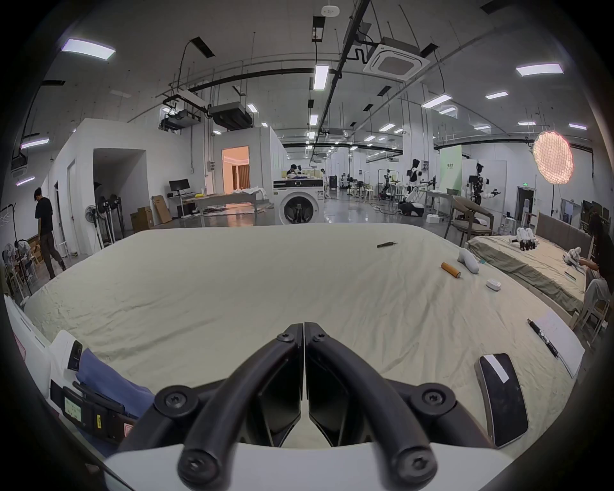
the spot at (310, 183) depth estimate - 2.0 metres
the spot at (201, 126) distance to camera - 5.1 metres
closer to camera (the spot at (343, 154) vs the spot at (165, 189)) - the spot at (165, 189)
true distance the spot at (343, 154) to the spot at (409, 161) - 2.8 metres
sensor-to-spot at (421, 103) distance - 4.7 metres
